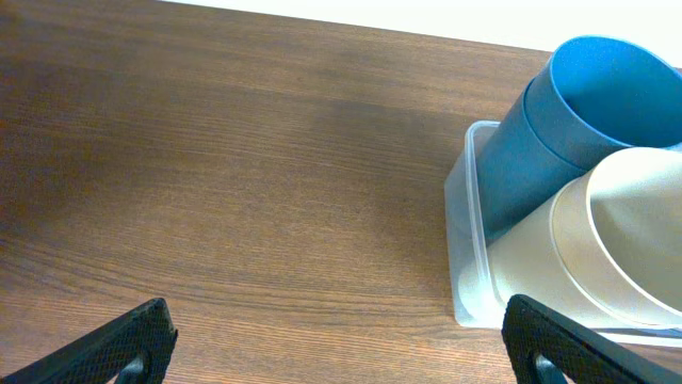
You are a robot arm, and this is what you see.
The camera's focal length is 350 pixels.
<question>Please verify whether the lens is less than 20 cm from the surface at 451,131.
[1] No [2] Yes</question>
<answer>[1] No</answer>
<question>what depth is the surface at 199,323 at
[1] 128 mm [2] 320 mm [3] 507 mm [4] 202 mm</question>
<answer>[2] 320 mm</answer>
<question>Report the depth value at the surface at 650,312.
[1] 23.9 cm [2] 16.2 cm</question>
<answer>[2] 16.2 cm</answer>
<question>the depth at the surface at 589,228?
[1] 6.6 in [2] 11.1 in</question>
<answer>[1] 6.6 in</answer>
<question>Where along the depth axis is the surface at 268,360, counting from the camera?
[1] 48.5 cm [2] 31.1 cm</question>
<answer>[2] 31.1 cm</answer>
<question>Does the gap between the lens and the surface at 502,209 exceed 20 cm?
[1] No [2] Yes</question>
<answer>[2] Yes</answer>
